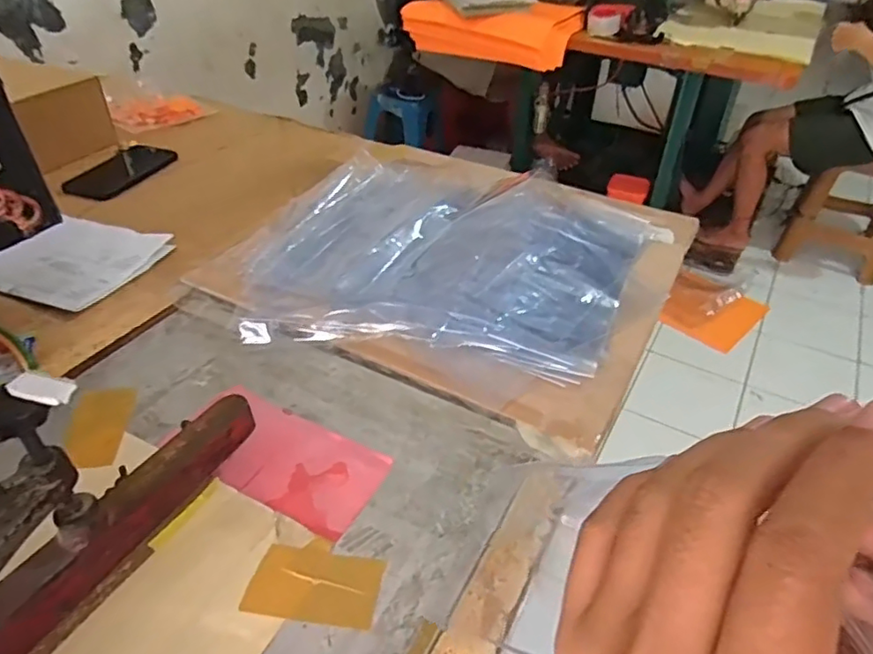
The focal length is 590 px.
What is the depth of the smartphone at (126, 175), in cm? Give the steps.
Edges: (62, 190), (178, 156)
Actual size across the line of sight ≈ 17.3 cm
Size in pixels = √((178 - 62)² + (190 - 156)²) = 121 px
Distance from the camera = focal length · actual size / size in pixels = 590 · 17.3 / 121 = 84.4 cm
